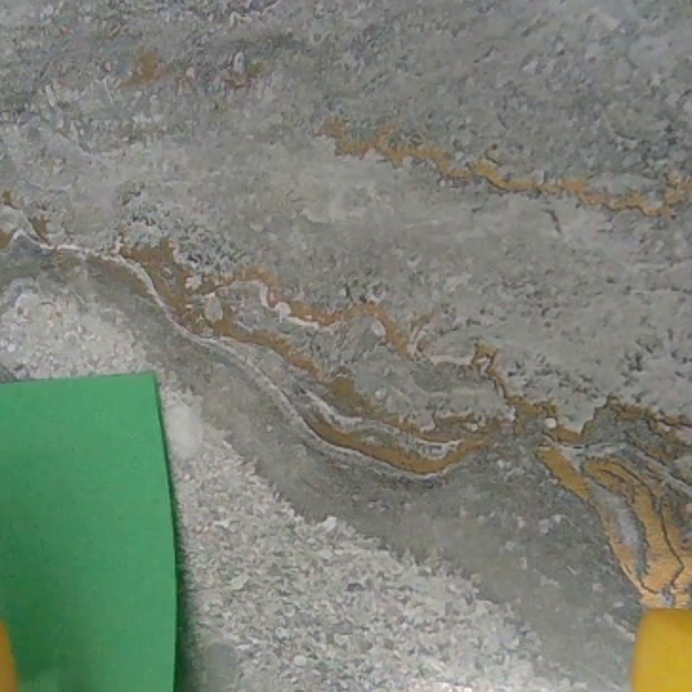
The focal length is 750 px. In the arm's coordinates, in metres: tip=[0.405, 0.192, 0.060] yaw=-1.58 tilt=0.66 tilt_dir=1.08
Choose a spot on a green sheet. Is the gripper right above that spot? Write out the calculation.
Green sheet: pixel (12, 502)
Where the gripper would land: (462, 542)
Gap right in the picture ≈ -0.129 m
Gap up in the picture ≈ -0.014 m, after correcting for the viewing angle (in raw pixels, the point is above the landing spot)
Picture right, in the arm's axes = (cos(yaw), sin(yaw)) = (cos(-1.58), sin(-1.58)) = (-0.009, -1.000)
Picture up, in the arm's axes = (-sin(yaw), cos(yaw)) = (1.000, -0.009)
Move = gap right × picture right + gap up × picture up = -0.129 × (-0.009, -1.000) + (-0.014) × (1.000, -0.009) = (-0.013, 0.129) m
Goal = tip + move = (0.405, 0.192) + (-0.013, 0.129) = (0.392, 0.321) m
Distance to move = √((-0.013)² + 0.129²) = 0.130 m
Lined up (within 0.02 m)? 0.130 ≥ 0.02, so no
